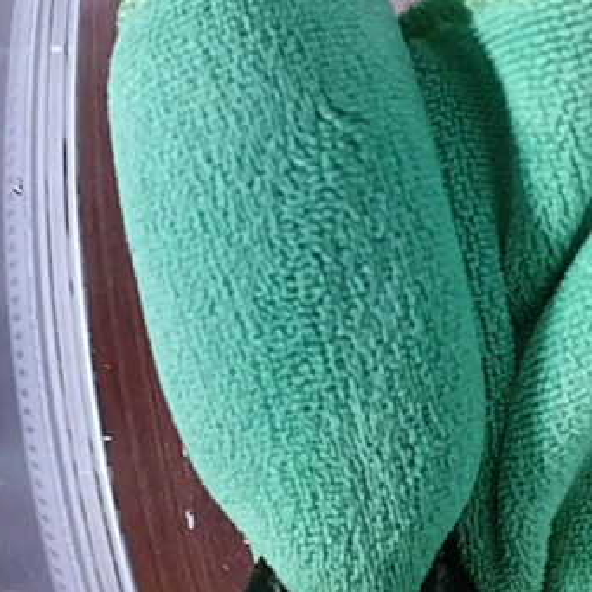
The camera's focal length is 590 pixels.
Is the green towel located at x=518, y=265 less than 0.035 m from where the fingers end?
no
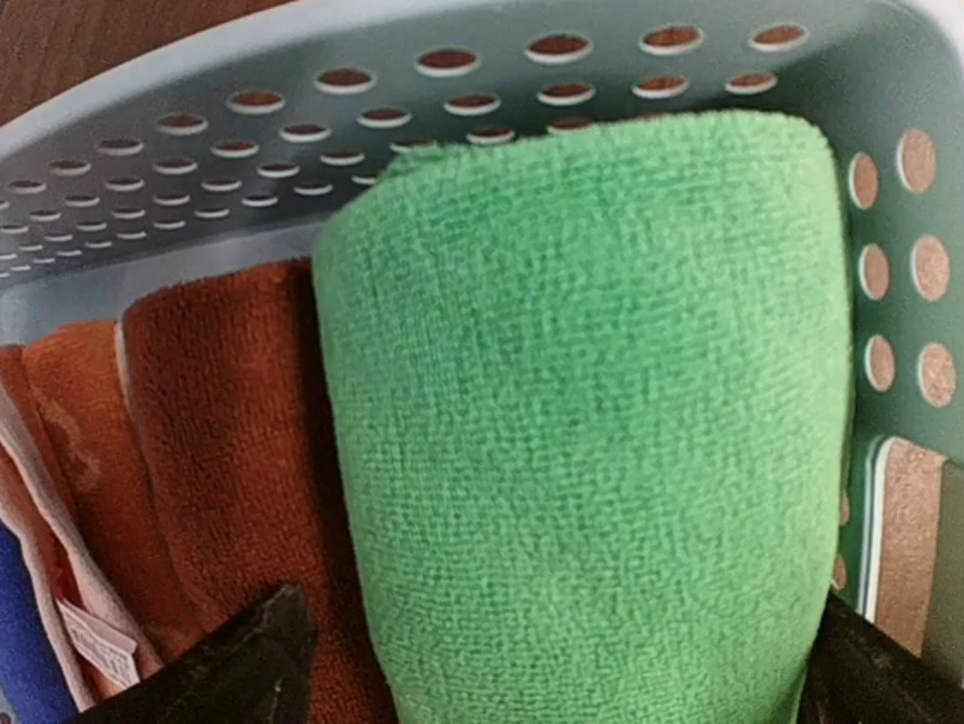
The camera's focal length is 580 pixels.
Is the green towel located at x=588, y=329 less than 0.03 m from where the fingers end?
no
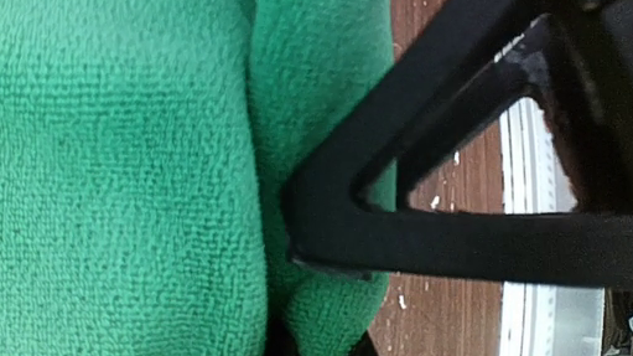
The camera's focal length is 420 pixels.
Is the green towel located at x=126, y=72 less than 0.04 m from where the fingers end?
no
